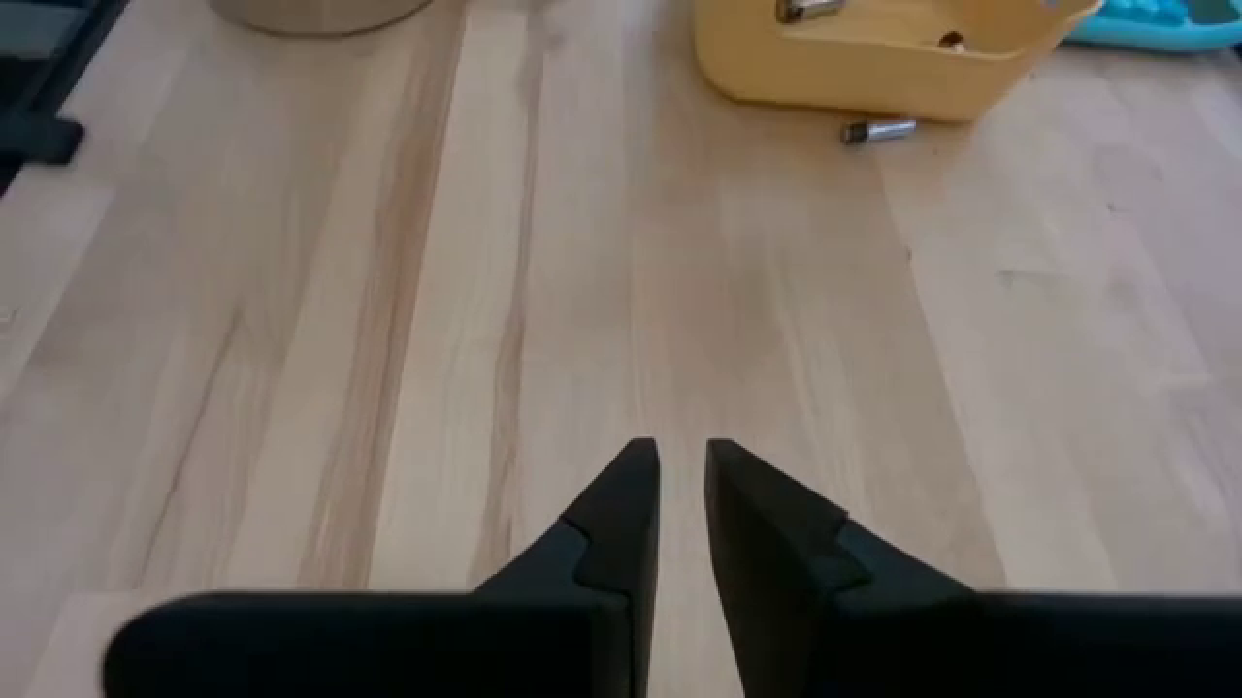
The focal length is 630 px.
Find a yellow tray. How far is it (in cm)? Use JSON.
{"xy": [856, 59], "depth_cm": 29.8}
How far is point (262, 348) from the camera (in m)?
0.240
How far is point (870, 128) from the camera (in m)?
0.334
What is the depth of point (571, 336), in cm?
25.7
